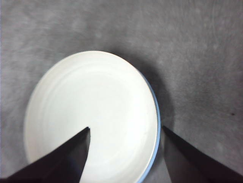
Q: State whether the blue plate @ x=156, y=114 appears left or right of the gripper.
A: Right
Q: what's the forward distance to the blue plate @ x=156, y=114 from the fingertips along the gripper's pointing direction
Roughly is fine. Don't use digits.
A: Three inches
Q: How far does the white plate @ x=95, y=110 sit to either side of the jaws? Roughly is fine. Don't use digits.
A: Two inches to the left
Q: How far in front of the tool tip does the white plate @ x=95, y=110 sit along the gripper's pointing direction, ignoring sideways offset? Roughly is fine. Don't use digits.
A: Five inches
